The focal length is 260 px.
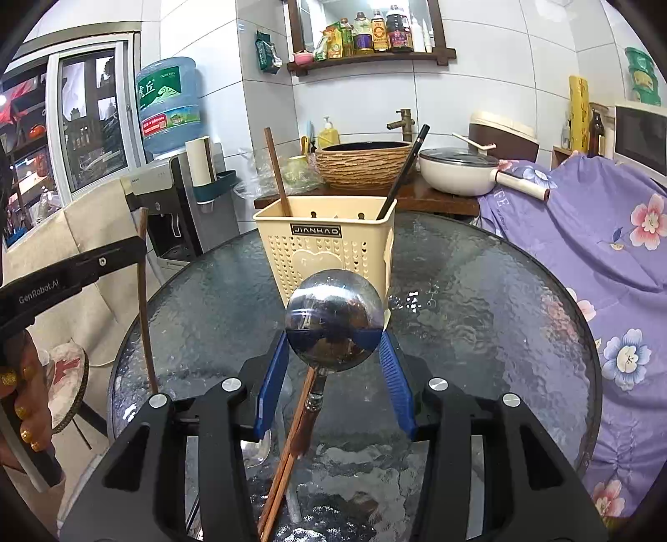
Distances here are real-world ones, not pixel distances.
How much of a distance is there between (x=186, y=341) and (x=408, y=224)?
0.520 meters

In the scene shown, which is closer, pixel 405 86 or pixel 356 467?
pixel 356 467

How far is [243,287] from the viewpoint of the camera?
438 millimetres

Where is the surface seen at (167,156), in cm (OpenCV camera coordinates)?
(-60.9, -41.2, 73.5)

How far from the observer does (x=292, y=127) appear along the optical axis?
3.674ft

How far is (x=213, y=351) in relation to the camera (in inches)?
12.22

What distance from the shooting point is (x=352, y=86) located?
3.219 feet

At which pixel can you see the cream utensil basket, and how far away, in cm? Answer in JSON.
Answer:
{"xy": [329, 246], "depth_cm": 24.8}

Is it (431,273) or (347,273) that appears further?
(431,273)

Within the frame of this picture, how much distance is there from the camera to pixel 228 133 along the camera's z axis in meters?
0.870

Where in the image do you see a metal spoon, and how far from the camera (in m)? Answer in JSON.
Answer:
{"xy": [334, 319], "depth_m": 0.114}

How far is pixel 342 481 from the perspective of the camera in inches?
6.48

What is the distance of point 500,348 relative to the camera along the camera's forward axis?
0.258m

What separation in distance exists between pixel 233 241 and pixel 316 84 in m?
0.940

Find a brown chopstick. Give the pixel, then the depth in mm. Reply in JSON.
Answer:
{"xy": [277, 172], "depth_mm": 296}

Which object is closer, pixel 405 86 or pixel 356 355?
pixel 356 355

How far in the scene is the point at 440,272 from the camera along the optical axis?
411 mm

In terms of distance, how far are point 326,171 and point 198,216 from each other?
509 mm

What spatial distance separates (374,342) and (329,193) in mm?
816

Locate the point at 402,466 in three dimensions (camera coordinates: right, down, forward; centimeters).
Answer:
(6.0, 17.4, 17.0)

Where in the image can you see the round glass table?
(480, 316)

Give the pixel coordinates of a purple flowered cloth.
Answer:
[604,233]
